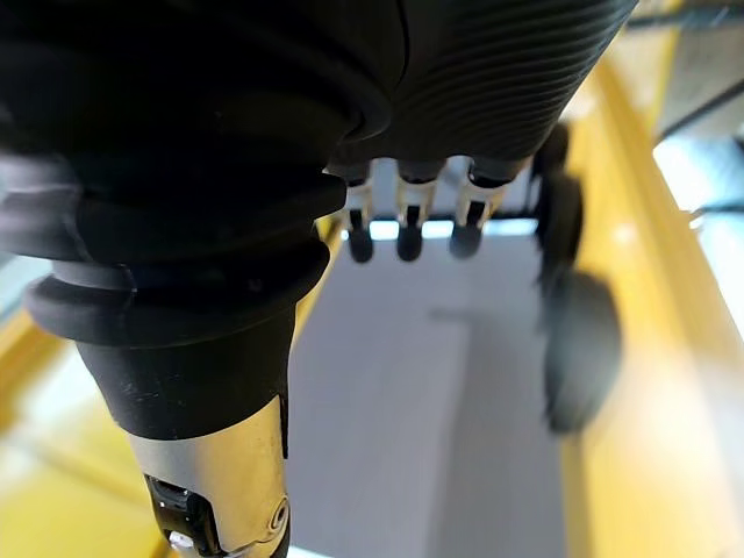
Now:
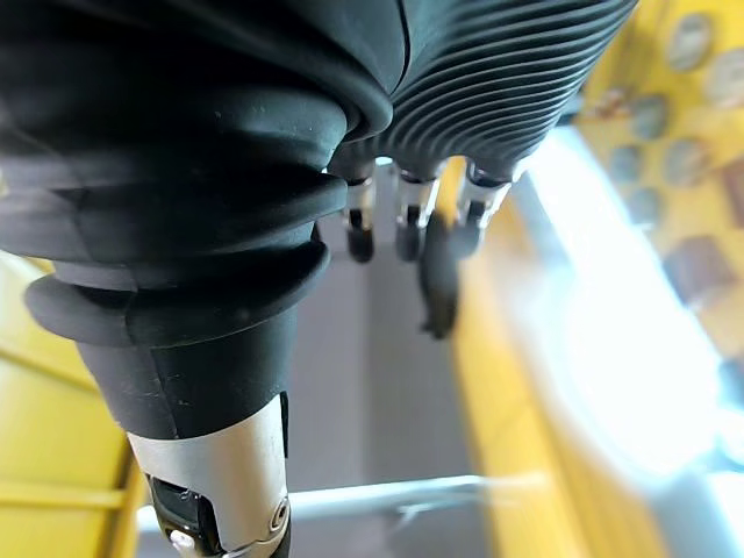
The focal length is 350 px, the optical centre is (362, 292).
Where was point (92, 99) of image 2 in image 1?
on the gripper
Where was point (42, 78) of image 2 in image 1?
on the gripper
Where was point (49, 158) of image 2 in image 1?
on the gripper
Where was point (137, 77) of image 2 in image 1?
on the gripper
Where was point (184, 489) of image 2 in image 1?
on the gripper
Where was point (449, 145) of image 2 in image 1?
on the gripper
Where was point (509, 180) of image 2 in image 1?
on the gripper
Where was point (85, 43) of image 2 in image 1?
on the gripper
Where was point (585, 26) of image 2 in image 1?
on the gripper
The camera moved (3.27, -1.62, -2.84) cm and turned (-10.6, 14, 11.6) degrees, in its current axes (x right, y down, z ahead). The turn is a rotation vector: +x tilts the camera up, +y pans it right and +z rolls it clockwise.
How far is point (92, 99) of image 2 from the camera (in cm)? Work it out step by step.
In image 1: it moves with the camera, so can't triangulate
Depth ≈ 4.1 cm
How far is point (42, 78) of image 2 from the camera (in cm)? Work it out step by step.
In image 1: it moves with the camera, so can't triangulate
Depth ≈ 3.9 cm
